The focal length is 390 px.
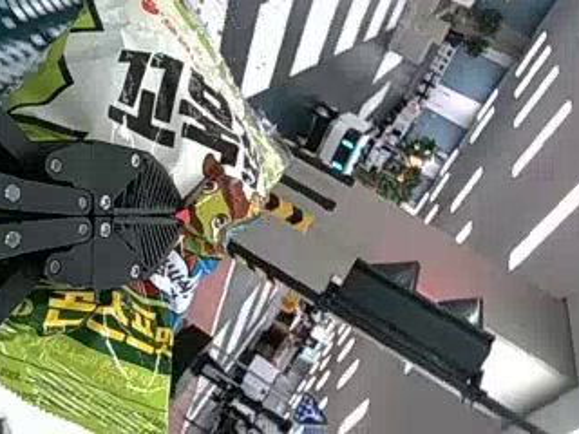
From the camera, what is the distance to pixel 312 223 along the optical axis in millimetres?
2671

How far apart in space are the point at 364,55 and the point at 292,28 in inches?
100.05

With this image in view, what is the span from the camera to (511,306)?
2.615 meters

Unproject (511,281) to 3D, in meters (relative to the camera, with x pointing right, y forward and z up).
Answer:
(1.641, 2.825, -0.476)

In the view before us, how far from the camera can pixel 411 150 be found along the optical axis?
10420 millimetres

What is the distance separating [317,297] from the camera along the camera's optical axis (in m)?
1.828

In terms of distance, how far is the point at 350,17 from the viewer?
3.613 metres

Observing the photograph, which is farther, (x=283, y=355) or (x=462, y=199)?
(x=283, y=355)

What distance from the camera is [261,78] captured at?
2683mm

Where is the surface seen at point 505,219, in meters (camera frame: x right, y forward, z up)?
(2.834, 5.007, -0.035)

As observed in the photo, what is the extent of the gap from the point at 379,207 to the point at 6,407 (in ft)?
8.694

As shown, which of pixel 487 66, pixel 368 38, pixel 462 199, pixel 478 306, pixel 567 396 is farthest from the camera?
pixel 487 66

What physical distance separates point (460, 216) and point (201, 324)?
530.4 centimetres

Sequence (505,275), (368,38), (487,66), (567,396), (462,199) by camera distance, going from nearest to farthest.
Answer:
(567,396), (505,275), (368,38), (462,199), (487,66)

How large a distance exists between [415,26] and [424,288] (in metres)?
4.975

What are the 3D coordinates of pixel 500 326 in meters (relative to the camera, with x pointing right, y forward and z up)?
(1.343, 2.435, -0.698)

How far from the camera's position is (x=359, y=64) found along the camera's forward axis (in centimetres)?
487.7

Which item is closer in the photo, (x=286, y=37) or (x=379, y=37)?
(x=286, y=37)

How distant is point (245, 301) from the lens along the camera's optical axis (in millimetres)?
6517

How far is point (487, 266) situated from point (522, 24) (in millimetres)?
11013

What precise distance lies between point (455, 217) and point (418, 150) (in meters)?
3.094

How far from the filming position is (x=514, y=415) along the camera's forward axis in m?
1.623
